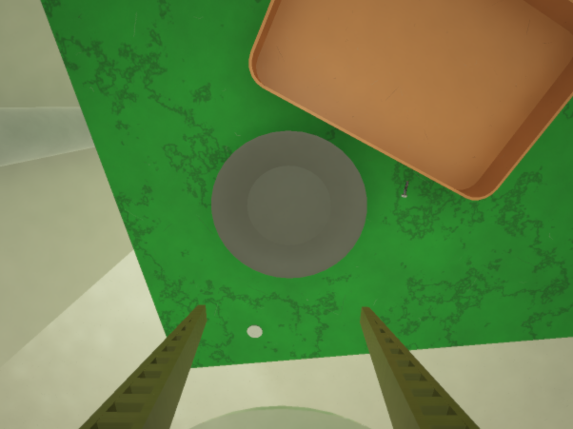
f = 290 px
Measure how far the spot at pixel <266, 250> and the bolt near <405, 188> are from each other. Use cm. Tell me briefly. Somewhere around 16.0 cm.
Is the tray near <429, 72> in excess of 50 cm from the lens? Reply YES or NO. NO
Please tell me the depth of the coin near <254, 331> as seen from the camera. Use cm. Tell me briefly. Approximately 36.8 cm.
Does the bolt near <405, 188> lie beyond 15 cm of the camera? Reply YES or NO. YES
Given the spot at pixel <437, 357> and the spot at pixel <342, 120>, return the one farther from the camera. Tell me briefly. Probably the spot at pixel <437, 357>.
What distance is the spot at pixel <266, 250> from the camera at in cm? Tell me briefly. Estimated at 31.8 cm.
